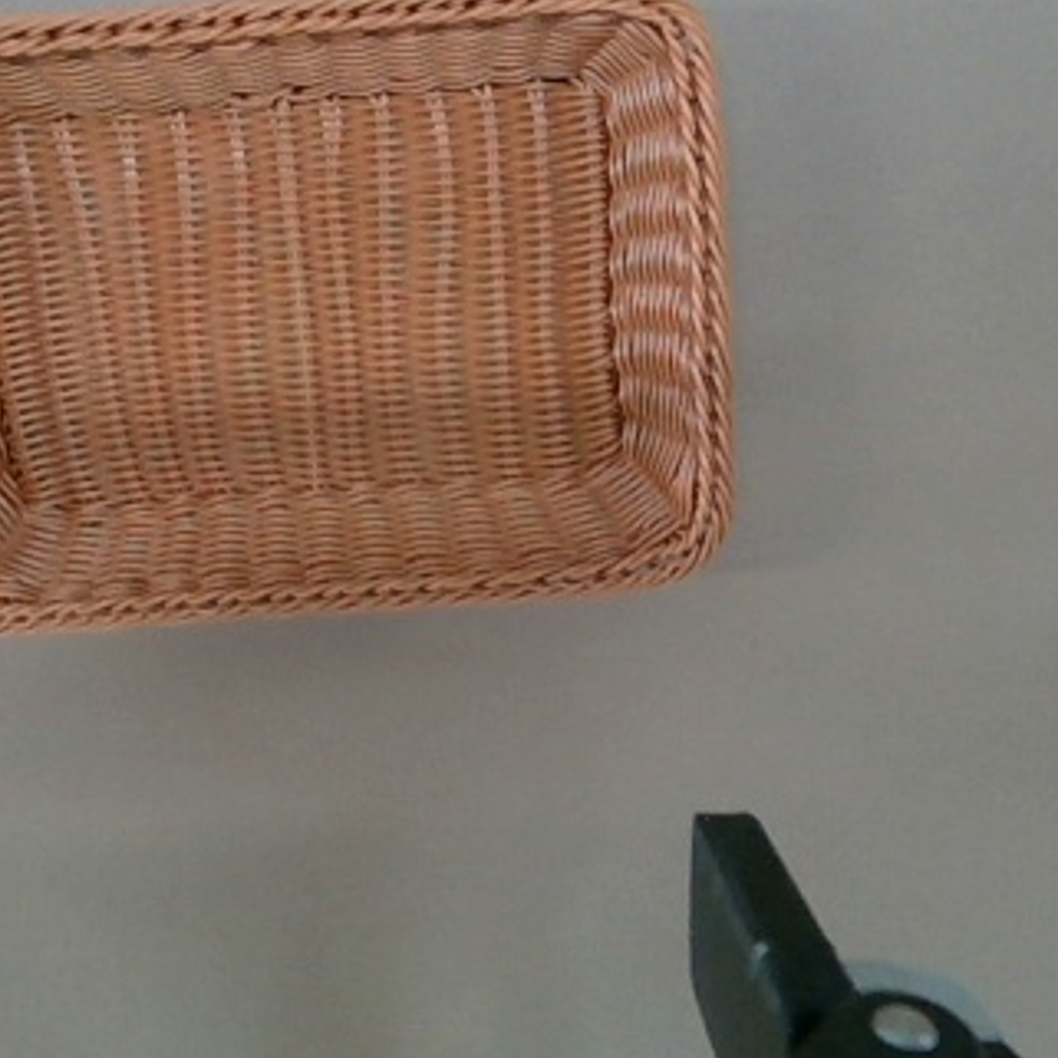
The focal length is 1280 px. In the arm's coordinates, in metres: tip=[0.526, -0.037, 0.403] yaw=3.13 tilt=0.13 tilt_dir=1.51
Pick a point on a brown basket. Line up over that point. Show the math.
Brown basket: at (262, 304)
Spot straight below the gripper: (380, 303)
Offset right in the picture ≈ -0.051 m
Offset up in the picture ≈ -0.001 m
Picture right, in the arm's axes = (cos(yaw), sin(yaw)) = (cos(3.13), sin(3.13)) = (-1.000, 0.012)
Picture up, in the arm's axes = (-sin(yaw), cos(yaw)) = (-0.012, -1.000)
Move = offset right · picture right + offset up · picture up = -0.051 · (-1.000, 0.012) + (-0.001) · (-0.012, -1.000) = (0.051, 0.000) m
New position = tip + move = (0.526, -0.037) + (0.051, 0.000) = (0.577, -0.037) m
Distance to move = √(0.051² + 0.000²) = 0.051 m
Lined up before moving (within 0.02 m)? 0.051 ≥ 0.02, so no
